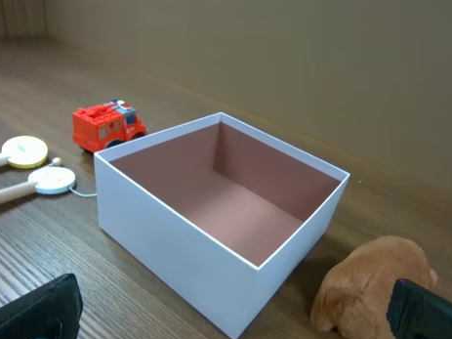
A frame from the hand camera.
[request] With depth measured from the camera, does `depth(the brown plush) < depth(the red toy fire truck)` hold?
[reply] yes
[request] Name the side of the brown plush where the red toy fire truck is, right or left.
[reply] left
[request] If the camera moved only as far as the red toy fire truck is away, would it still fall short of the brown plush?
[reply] no
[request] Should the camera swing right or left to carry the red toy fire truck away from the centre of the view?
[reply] right
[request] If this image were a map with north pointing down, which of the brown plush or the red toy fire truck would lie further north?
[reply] the brown plush
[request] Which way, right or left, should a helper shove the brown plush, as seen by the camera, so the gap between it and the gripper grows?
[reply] right
